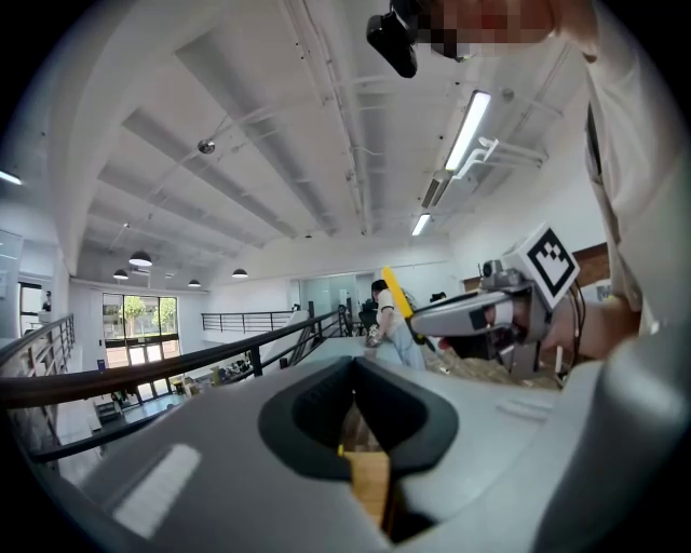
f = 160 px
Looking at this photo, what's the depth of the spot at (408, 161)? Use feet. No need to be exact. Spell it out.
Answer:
Eight feet
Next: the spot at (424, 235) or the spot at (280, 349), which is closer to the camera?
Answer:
The spot at (280, 349)
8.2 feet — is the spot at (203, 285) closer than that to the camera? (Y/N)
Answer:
N
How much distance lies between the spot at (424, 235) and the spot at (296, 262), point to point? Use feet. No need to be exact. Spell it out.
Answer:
Fifteen feet
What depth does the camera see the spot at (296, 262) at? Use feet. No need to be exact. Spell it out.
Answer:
Nineteen feet
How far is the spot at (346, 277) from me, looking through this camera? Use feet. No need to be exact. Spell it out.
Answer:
Nineteen feet
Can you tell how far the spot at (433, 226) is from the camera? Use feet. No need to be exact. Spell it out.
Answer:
Sixteen feet
